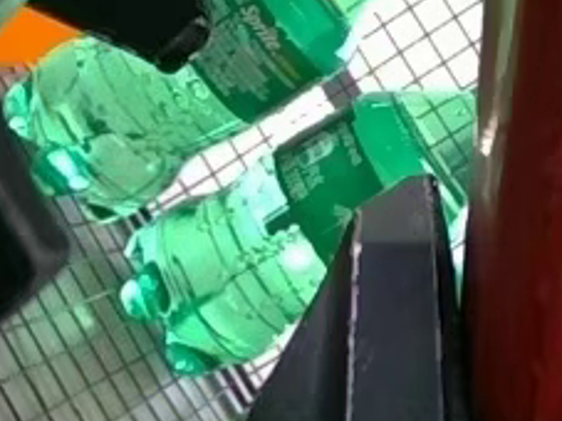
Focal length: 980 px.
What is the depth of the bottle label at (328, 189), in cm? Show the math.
True size ≈ 3.3 cm
Endpoints: (289, 207), (375, 169)
Size in the image = sqrt((375 - 289)^2 + (207 - 169)^2) = 94 px
Distance from the camera = focal length * true size / size in the image = 980 * 3.3 / 94 = 34.4 cm
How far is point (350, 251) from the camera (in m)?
0.079
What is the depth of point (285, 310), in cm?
33.5
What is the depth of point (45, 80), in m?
0.334
